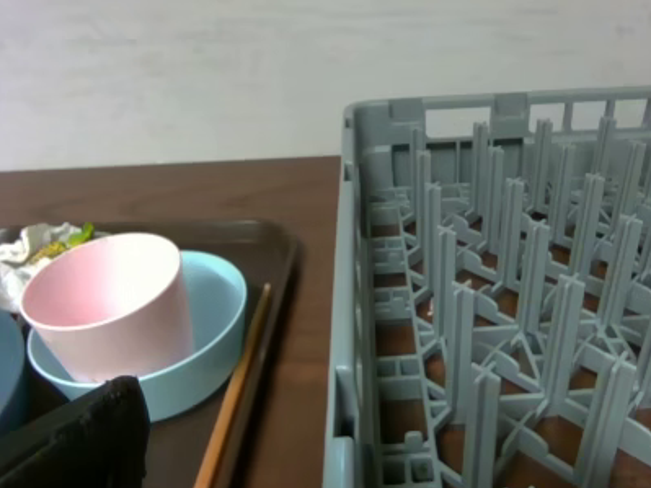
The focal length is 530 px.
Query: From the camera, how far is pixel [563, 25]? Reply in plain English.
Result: It's about 51.9 cm away.
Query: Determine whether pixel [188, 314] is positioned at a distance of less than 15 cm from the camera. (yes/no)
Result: no
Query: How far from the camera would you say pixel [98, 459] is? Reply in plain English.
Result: Looks like 8.9 cm.
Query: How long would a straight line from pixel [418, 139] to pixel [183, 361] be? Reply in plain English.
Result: Somewhere around 25.6 cm.
